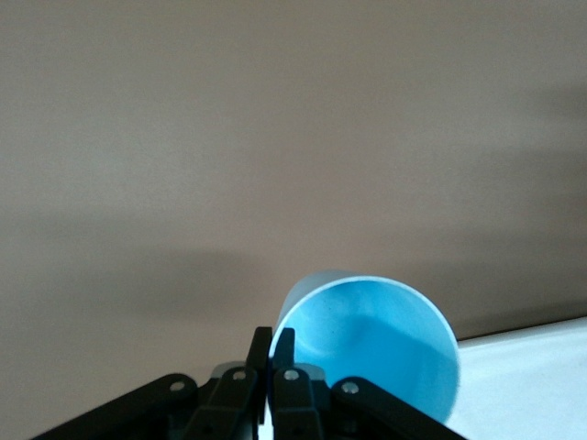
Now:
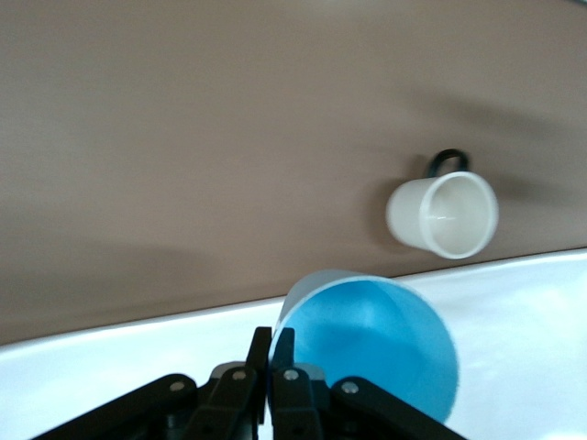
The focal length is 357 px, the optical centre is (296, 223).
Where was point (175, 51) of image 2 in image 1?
[414, 74]
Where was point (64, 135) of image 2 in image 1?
[317, 175]
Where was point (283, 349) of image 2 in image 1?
on the gripper
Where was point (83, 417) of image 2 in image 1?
on the gripper
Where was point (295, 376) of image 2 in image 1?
on the gripper
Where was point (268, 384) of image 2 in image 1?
on the gripper
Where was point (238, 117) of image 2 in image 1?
[483, 133]
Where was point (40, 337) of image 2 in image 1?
hidden
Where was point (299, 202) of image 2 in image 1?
[557, 217]
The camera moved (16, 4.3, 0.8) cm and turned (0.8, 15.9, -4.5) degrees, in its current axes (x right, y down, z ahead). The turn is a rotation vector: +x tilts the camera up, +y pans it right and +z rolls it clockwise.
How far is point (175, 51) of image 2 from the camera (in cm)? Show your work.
Match in image 1: (414, 74)
Lens distortion: small
Corrected for the turn = (414, 74) rotated by (-0.8, -15.9, 4.5) degrees = (321, 93)
Parallax in x = 321 - 175 = 146 px
Pixels from centre = 321 - 296 = 25 px
Depth = (focal length × move right - pixels from centre × move ahead) / parallax = (357 × 16 - 25 × 0.8) / 146 = (5712 - 20) / 146 = 5692 / 146 = 39.0 cm
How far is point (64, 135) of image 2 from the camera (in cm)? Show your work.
Match in image 1: (317, 175)
Lens distortion: small
Corrected for the turn = (317, 175) rotated by (-0.8, -15.9, 4.5) degrees = (220, 177)
Parallax in x = 220 - 64 = 156 px
Pixels from centre = 220 - 296 = -76 px
Depth = (focal length × move right - pixels from centre × move ahead) / parallax = (357 × 16 - (-76) × 0.8) / 156 = (5712 - (-60.8)) / 156 = 5772.8 / 156 = 37.0 cm
